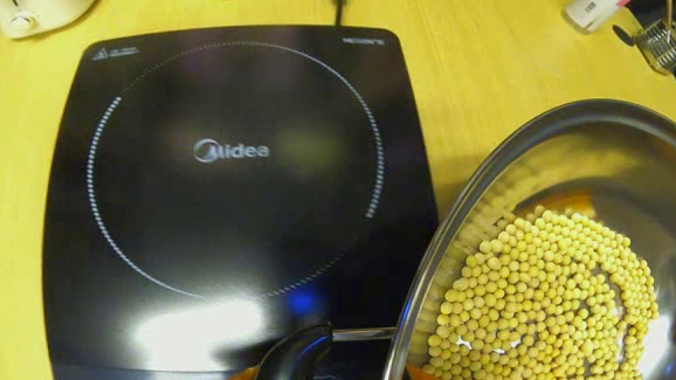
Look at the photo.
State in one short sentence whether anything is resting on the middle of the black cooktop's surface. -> Nothing is resting on the middle of the cooktop.
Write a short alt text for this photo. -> Induction cooktop beside a pan of soybeans
whats closer to the camera the spot at pixel (496, 255) or the spot at pixel (407, 28) -> the spot at pixel (496, 255)
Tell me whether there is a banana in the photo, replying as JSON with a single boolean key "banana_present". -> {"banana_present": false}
Tell me which of the spot at pixel (9, 227) and the wooden table at pixel (495, 43) sits nearer to the lens. -> the spot at pixel (9, 227)
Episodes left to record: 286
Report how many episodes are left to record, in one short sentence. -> There are 286 episodes left to record.
